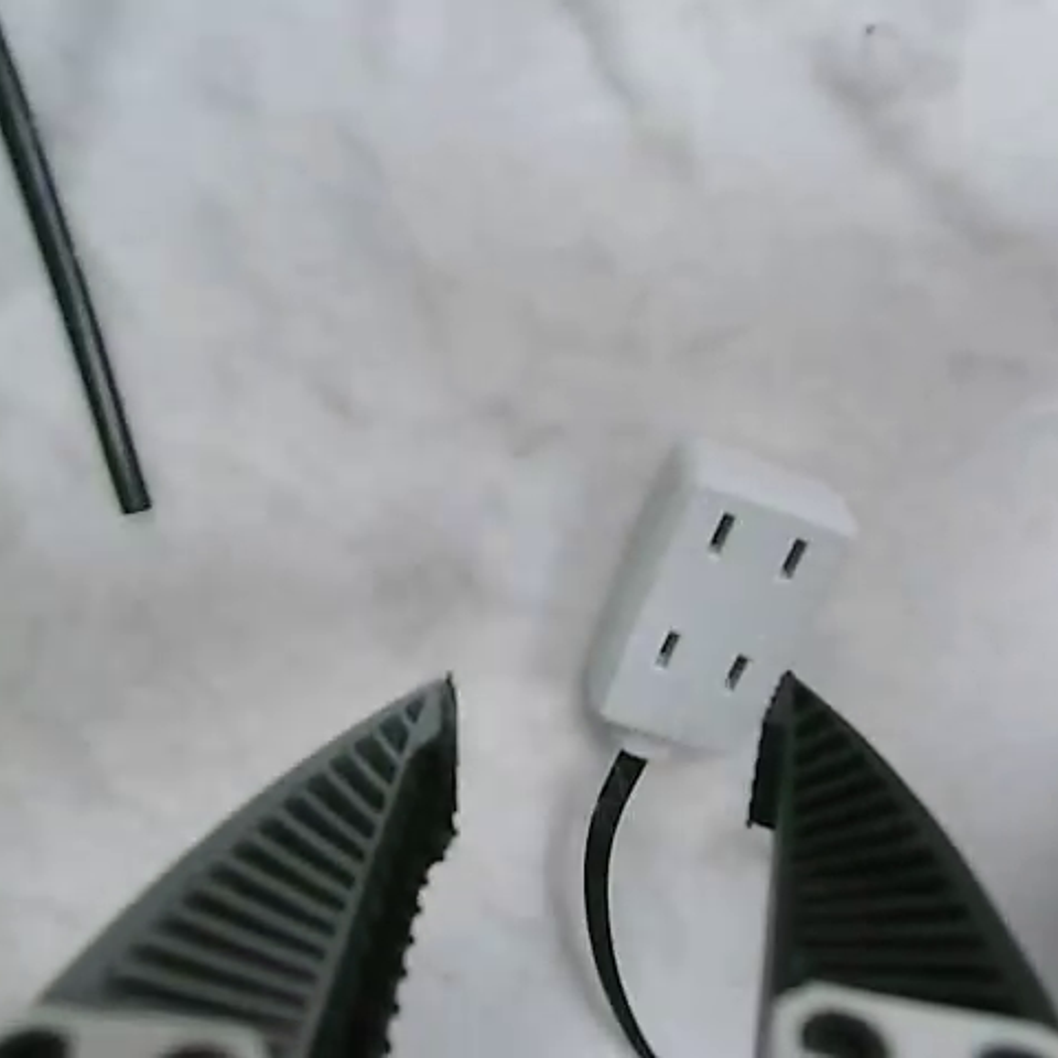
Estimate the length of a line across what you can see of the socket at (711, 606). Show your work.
Physical size: about 4.8 cm
Opposite edges: (654, 738), (771, 469)
Size in the image = sqrt((771 - 654)^2 + (738 - 469)^2) = 293 px
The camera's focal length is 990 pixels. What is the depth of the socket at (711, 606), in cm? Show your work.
Depth = focal length * physical size / size in the image = 990 * 4.8 / 293 = 16.2 cm
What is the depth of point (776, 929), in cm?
8.6
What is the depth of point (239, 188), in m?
0.157
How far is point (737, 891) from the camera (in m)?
0.199
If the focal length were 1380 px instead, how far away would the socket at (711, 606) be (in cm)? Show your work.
Depth = focal length * physical size / size in the image = 1380 * 4.8 / 293 = 22.6 cm
